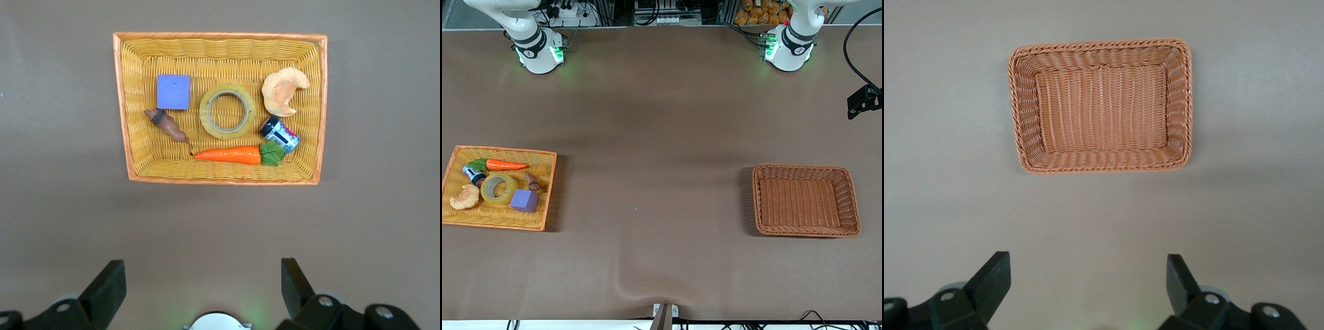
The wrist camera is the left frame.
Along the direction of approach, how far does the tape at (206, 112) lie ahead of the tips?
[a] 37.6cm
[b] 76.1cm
[a]
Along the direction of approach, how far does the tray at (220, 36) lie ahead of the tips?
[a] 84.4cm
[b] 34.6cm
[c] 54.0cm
[b]
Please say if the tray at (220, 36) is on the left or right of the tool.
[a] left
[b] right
[b]
